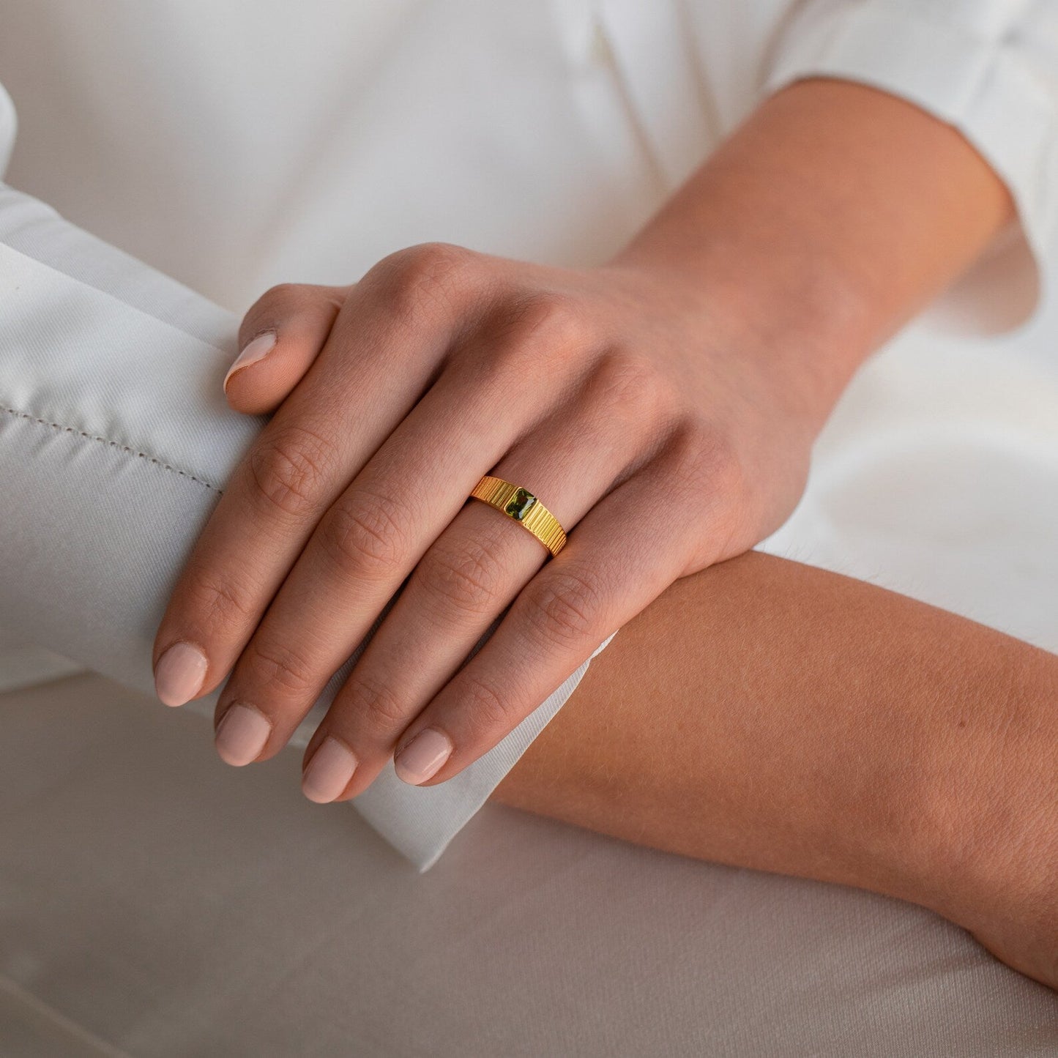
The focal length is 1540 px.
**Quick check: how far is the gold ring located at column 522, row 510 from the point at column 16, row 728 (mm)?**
approx. 149 mm

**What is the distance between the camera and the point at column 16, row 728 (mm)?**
approx. 356 mm

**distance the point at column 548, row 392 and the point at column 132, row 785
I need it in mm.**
approx. 136 mm

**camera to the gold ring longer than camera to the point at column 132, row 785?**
nope

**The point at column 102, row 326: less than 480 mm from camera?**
yep

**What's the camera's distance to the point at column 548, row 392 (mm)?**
approx. 288 mm

